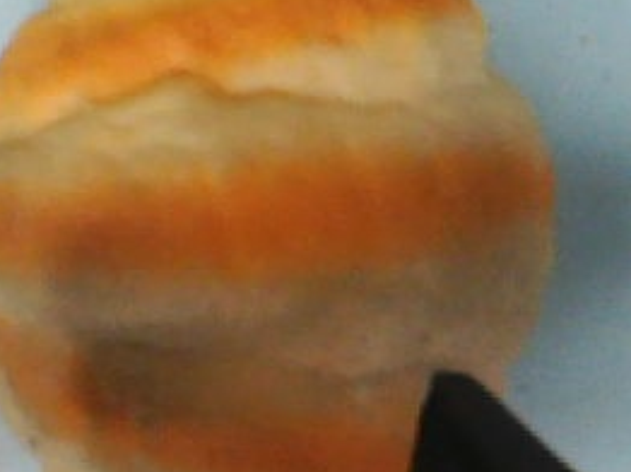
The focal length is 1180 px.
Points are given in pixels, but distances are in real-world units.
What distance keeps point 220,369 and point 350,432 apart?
0.057 ft

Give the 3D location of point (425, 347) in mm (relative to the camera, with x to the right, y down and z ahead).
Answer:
(13, 13, 142)

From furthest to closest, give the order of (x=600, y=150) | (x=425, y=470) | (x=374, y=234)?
(x=600, y=150) > (x=374, y=234) > (x=425, y=470)

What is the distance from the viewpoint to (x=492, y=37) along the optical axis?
0.594 feet

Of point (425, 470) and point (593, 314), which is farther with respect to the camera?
point (593, 314)

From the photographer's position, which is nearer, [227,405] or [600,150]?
[227,405]

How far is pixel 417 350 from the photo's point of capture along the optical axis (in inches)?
5.55

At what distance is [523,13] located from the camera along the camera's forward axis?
7.17 inches

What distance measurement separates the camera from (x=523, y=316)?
15.6 cm

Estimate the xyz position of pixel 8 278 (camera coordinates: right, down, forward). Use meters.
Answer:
(-0.034, 0.005, 0.128)

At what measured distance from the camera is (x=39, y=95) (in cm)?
13.3

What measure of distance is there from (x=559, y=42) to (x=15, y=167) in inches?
3.63

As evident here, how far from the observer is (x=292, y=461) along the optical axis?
0.137 metres

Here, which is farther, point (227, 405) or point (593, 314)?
point (593, 314)

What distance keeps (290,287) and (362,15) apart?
0.033 m

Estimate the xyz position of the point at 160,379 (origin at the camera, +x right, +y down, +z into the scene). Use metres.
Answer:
(-0.017, 0.016, 0.132)

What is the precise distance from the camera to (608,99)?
188mm

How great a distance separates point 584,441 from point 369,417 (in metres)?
0.068

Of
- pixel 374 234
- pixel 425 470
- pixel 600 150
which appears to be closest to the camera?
pixel 425 470

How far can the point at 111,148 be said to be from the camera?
0.126 m

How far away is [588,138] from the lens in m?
0.189

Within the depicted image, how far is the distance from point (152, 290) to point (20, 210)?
0.017 meters
